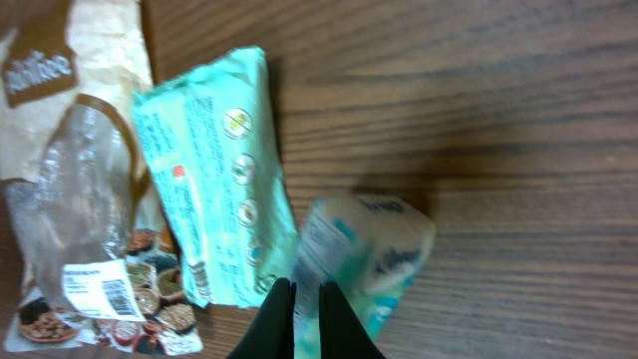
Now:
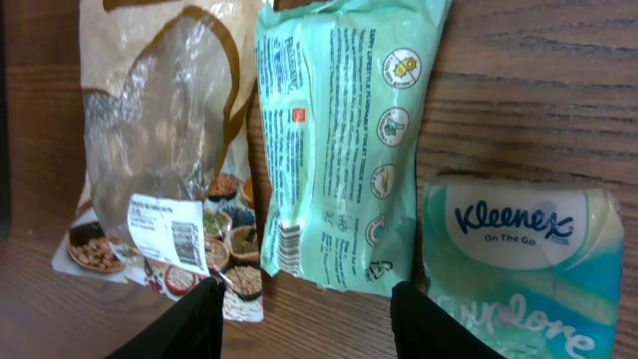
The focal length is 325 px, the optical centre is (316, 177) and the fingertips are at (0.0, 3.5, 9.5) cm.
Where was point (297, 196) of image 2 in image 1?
[196, 237]
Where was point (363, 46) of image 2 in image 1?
[205, 111]
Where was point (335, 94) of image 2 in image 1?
[198, 150]
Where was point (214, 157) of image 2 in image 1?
[127, 217]
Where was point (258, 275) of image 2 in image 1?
[189, 310]
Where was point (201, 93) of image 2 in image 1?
[104, 166]
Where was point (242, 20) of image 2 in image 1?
[126, 98]
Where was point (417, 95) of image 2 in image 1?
[255, 141]
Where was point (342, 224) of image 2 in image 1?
[229, 253]
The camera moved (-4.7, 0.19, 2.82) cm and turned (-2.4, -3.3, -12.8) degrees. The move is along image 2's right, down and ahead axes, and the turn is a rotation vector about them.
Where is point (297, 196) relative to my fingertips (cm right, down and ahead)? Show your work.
Same point in image 1: (196, 237)
Lens distortion: small
Corrected for the turn = (196, 237) rotated by (2.4, 3.3, 12.8) degrees = (209, 197)
Shift in x = 209 − 297 = -88 px
Pixels from centre = 209 − 316 = -107 px
Depth = (focal length × move right − pixels from centre × move ahead) ÷ shift = (325 × (-4.7) − (-107) × 2.82) ÷ (-88) = (-1527.5 − (-301.74)) ÷ (-88) = -1225.76 ÷ (-88) = 13.9 cm
Right of the camera = (x − centre x) × depth ÷ focal length = (297 − 316) × 13.9 ÷ 325 = -0.8 cm
Down from the camera = (y − centre y) × depth ÷ focal length = (196 − 177) × 13.9 ÷ 325 = 0.8 cm
Offset = (right, down, depth) − fingertips = (-0.8, 0.8, 13.9) − (0.0, 3.5, 9.5) = (-0.8, -2.7, 4.4) cm
Would the fingertips close on that exact spot? no
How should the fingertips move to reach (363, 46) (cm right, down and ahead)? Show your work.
Same point in image 1: (205, 111)
Lens distortion: small
Corrected for the turn = (205, 111) rotated by (2.4, 3.3, 12.8) degrees = (243, 77)
Shift in x = 243 − 363 = -120 px
Pixels from centre = 243 − 316 = -73 px
Depth = (focal length × move right − pixels from centre × move ahead) ÷ shift = (325 × (-4.7) − (-73) × 2.82) ÷ (-120) = (-1527.5 − (-205.86)) ÷ (-120) = -1321.64 ÷ (-120) = 11.0 cm
Right of the camera = (x − centre x) × depth ÷ focal length = (363 − 316) × 11.0 ÷ 325 = 1.6 cm
Down from the camera = (y − centre y) × depth ÷ focal length = (46 − 177) × 11.0 ÷ 325 = -4.4 cm
Offset = (right, down, depth) − fingertips = (1.6, -4.4, 11.0) − (0.0, 3.5, 9.5) = (1.6, -7.9, 1.5) cm
Would the fingertips close on that exact spot? no
